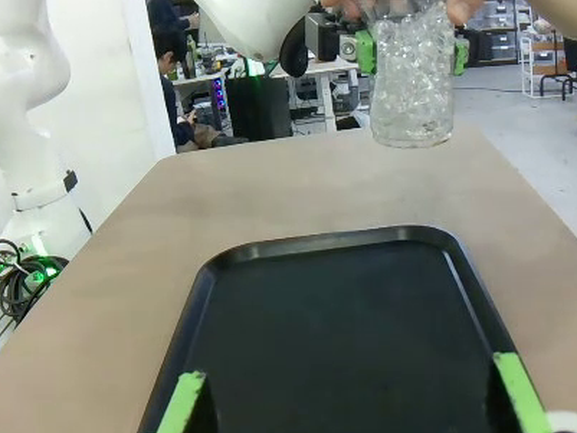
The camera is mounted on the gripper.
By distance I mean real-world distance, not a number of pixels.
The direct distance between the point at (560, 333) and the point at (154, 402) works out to 12in.
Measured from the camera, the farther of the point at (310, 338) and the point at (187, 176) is the point at (187, 176).
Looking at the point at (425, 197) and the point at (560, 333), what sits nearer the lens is the point at (560, 333).
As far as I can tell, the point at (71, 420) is 14in from the camera.
